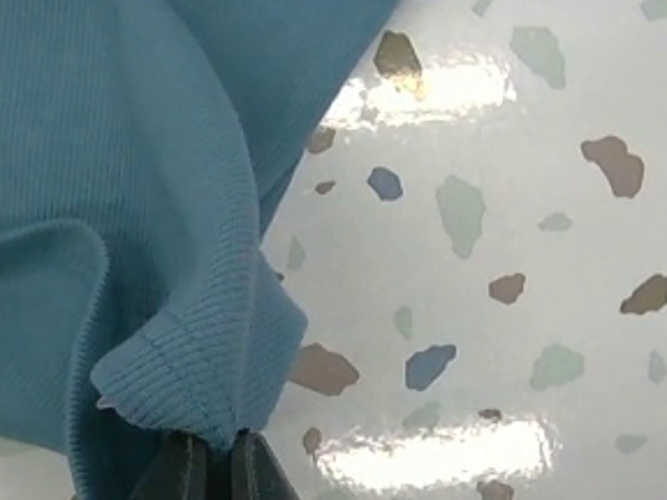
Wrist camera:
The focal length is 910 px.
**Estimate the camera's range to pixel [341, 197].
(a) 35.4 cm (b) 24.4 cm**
(b)

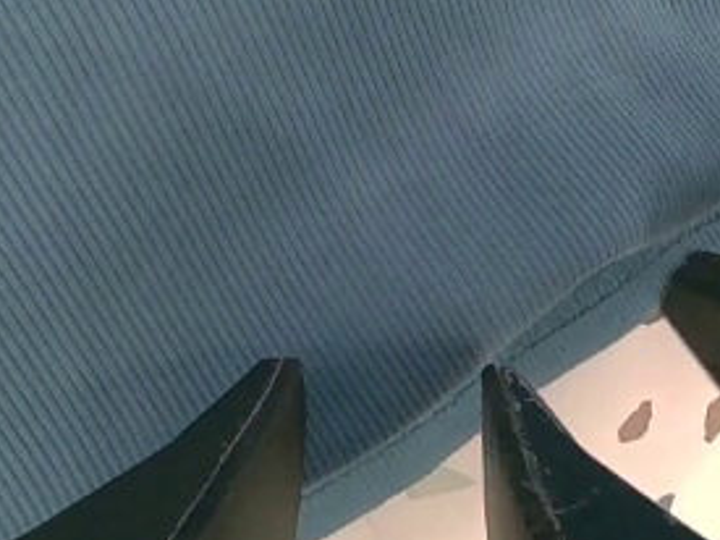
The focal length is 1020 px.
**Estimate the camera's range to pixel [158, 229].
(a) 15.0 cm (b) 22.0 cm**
(a)

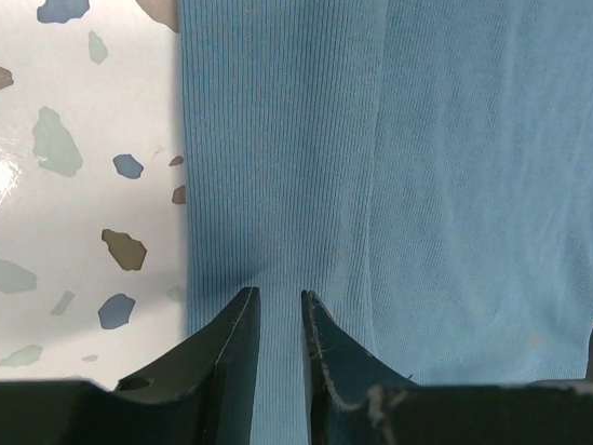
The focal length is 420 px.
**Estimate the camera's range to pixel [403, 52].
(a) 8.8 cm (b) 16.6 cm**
(b)

